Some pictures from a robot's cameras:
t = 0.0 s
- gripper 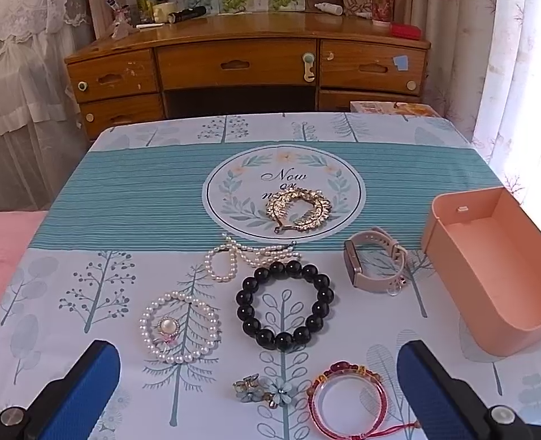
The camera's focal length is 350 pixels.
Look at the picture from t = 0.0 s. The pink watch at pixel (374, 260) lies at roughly 34.4 centimetres from the camera.
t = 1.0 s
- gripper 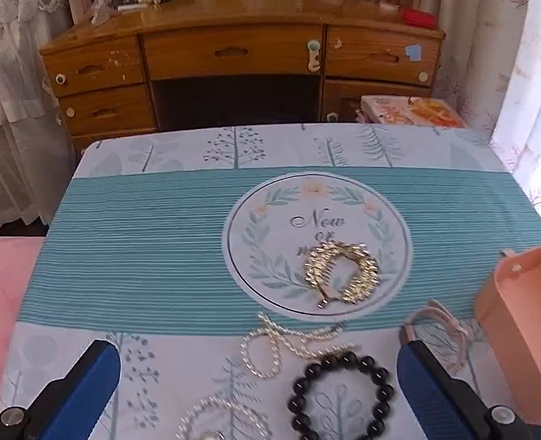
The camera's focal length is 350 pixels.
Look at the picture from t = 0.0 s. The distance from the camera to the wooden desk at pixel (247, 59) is 98.0 centimetres.
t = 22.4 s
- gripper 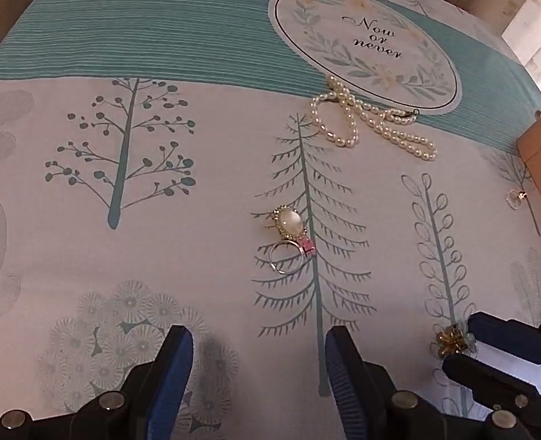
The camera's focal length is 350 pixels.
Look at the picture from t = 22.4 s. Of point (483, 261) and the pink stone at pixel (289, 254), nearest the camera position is the pink stone at pixel (289, 254).
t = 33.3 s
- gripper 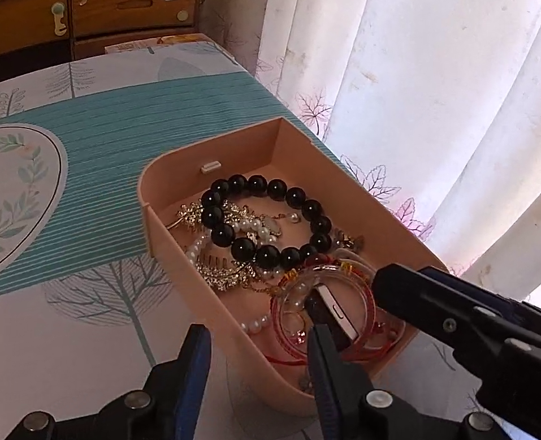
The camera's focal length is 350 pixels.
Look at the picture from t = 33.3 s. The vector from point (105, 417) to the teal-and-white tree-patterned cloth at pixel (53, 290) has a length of 15.6 centimetres.
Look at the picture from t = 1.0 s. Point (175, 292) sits 31.9 centimetres from the camera.
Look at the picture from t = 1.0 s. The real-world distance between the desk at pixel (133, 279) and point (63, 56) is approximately 89.6 centimetres.
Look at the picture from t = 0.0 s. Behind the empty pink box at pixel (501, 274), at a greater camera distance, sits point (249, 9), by 102.6 centimetres.
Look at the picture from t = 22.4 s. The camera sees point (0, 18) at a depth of 68.9 centimetres.
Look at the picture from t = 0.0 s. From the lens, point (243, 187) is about 44.3 centimetres away.
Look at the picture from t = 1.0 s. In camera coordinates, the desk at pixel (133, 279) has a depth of 32.8 centimetres.
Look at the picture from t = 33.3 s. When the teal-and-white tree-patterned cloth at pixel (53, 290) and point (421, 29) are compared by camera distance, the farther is point (421, 29).
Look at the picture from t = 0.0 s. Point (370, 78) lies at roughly 98.4 centimetres from the camera.
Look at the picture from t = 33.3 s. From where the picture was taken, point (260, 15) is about 66.8 centimetres away.
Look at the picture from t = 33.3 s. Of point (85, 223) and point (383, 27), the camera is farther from point (383, 27).
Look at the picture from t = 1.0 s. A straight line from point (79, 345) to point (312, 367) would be 21.4 centimetres long.
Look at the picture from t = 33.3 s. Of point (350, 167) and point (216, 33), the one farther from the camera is point (216, 33).
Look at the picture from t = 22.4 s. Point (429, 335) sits 16.9 centimetres from the camera.
